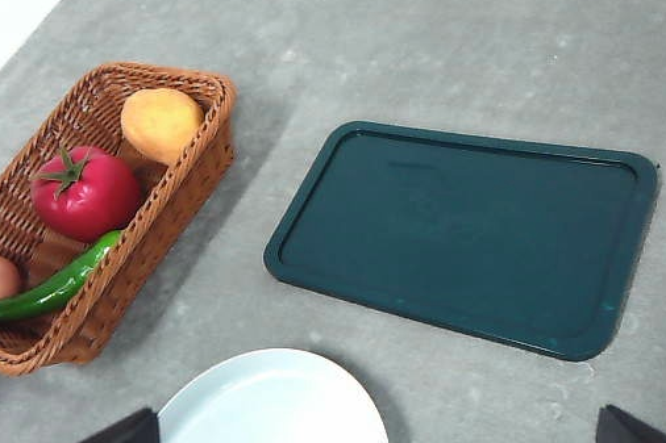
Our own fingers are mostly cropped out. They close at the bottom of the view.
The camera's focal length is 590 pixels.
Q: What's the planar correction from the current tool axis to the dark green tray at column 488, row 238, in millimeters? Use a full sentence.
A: The in-plane displacement from the gripper axis to the dark green tray at column 488, row 238 amounts to 79 millimeters right and 52 millimeters down.
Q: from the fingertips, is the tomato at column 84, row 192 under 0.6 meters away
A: Yes
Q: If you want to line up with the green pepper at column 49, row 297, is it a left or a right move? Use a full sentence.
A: To bring the tool in line with the green pepper at column 49, row 297, nudge it left.
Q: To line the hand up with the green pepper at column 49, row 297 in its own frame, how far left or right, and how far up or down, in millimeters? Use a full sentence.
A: The sideways and vertical offset from the gripper's axis to the green pepper at column 49, row 297 is 264 millimeters left and 112 millimeters down.
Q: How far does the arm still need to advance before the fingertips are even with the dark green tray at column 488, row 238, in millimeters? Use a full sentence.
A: Along where the gripper points, the separation between its tips and the dark green tray at column 488, row 238 is 304 millimeters.
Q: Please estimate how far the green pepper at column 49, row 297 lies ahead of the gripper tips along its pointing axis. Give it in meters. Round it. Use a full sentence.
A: The fingertips would draw even with the green pepper at column 49, row 297 after a forward move of 0.34 meters.
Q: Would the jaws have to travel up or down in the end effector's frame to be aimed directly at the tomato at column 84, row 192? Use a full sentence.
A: For pointing at the tomato at column 84, row 192, the required vertical shift in the tool frame is down.
